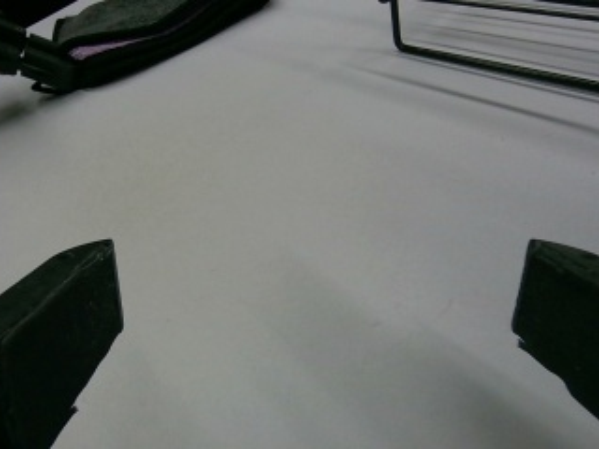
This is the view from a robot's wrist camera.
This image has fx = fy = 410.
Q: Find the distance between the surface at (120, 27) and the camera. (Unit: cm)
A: Close to 34.3 cm.
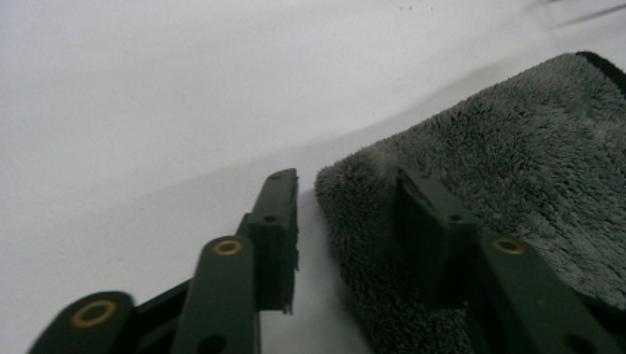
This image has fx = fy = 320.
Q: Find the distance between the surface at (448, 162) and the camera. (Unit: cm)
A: Close to 10.2 cm.
